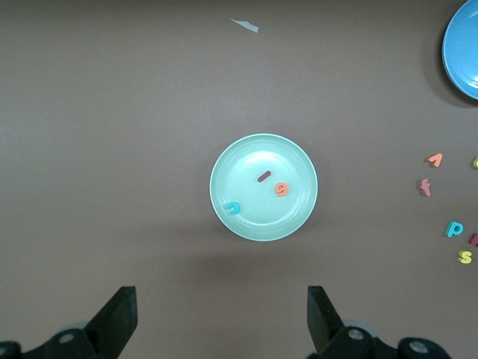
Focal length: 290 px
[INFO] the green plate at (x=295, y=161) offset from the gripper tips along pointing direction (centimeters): 38.1
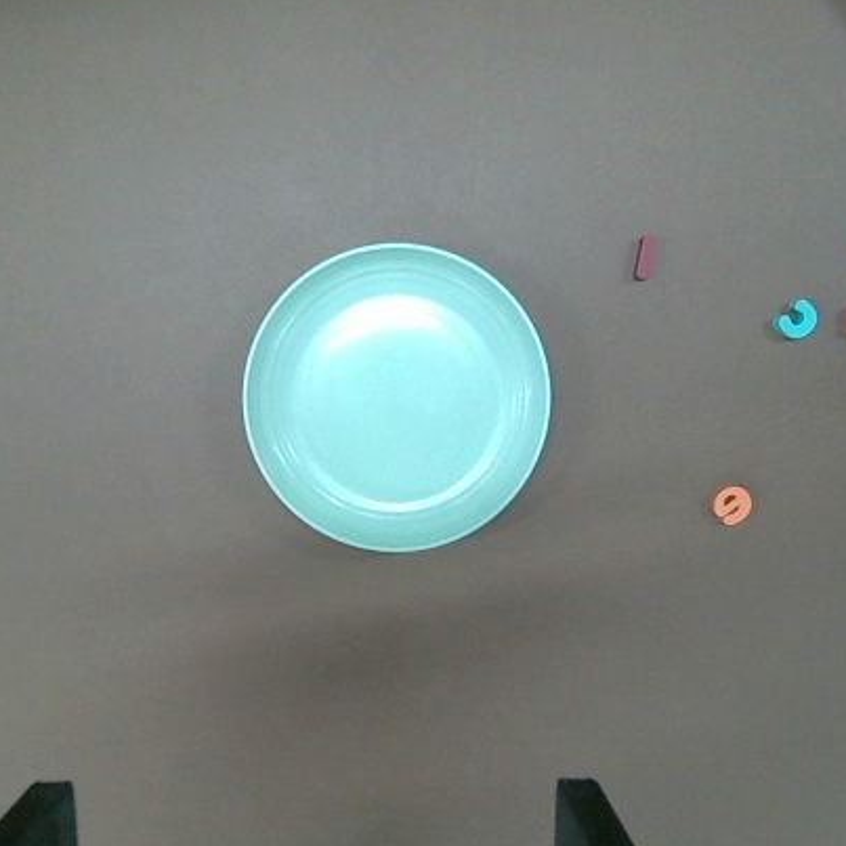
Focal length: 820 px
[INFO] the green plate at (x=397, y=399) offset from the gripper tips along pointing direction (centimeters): 38.4
